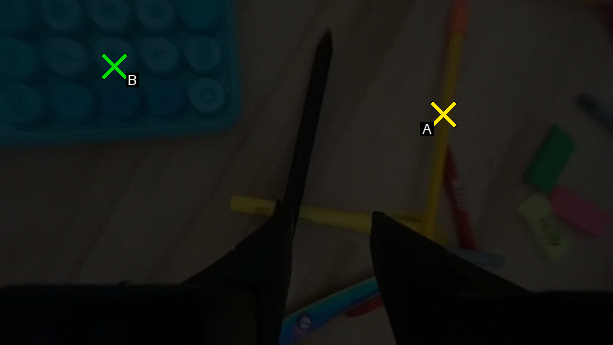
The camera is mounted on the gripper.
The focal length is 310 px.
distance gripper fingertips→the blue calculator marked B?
It measures 0.122 meters.
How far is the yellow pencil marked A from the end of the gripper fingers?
Looks like 0.124 meters.
